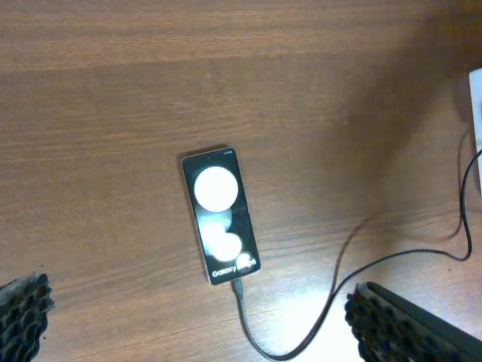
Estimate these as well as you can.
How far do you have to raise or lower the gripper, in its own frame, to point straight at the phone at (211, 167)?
down by 9.1 centimeters

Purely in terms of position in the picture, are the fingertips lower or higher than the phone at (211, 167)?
lower

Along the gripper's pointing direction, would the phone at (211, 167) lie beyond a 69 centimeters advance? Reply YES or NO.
NO

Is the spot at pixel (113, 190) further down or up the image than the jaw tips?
up

